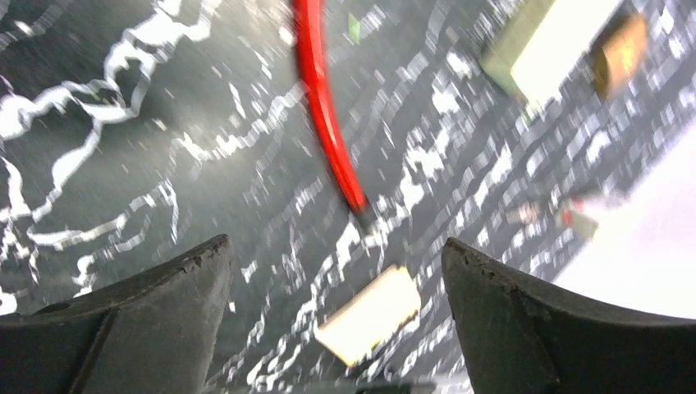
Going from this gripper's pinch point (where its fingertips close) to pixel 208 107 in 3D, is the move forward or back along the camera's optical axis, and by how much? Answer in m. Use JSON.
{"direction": "forward", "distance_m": 0.041}

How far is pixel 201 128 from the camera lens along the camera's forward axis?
19.5 centimetres

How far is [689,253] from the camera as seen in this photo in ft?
1.825

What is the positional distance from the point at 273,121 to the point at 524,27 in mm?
194

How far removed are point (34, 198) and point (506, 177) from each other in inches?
15.46

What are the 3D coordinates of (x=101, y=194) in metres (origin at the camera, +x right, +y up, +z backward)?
(-0.127, 0.003, -0.185)

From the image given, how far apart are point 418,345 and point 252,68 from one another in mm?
429

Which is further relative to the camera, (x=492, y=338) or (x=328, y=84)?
(x=328, y=84)

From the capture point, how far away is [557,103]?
0.362m

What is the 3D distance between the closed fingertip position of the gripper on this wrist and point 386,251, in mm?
197

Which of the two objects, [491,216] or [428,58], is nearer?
[428,58]

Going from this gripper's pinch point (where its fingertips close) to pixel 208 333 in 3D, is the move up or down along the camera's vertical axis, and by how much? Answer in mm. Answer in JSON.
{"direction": "down", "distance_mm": 28}

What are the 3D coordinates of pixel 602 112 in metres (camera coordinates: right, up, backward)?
(0.313, 0.106, -0.419)

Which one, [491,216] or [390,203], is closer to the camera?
[390,203]

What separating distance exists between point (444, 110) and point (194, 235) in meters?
0.208

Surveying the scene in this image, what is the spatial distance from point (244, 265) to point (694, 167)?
73.7 centimetres

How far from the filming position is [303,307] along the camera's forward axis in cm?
31.8

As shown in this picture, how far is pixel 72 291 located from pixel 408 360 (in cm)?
42.0

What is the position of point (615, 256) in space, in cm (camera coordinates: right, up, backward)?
(48.3, -9.8, -61.6)

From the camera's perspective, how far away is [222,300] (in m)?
0.135

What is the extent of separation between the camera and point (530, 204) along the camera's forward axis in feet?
1.459

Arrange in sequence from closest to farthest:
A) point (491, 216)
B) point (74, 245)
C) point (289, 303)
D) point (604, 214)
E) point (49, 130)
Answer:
point (49, 130), point (74, 245), point (289, 303), point (491, 216), point (604, 214)

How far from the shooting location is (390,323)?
1.268 ft

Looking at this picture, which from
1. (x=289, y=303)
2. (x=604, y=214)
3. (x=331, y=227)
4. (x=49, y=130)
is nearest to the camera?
(x=49, y=130)

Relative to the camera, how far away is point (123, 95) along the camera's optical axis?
168 millimetres

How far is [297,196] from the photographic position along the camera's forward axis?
0.252 metres

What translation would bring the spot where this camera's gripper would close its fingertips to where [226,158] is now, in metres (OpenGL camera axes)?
(-0.066, 0.042, -0.061)
